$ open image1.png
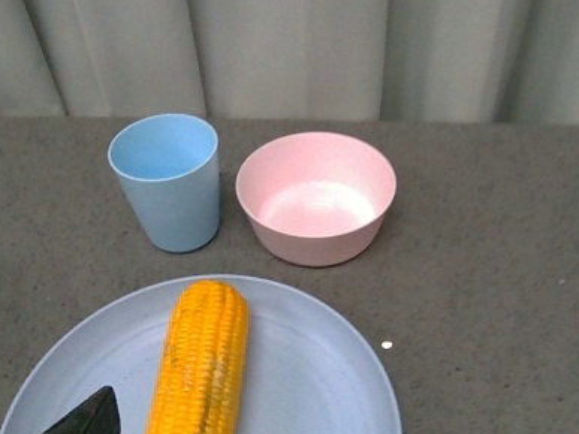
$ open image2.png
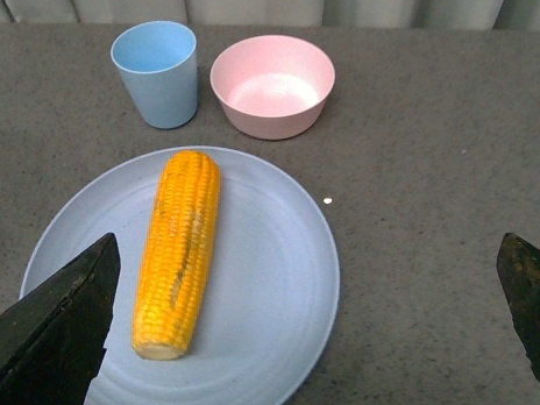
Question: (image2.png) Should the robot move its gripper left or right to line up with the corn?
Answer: Left

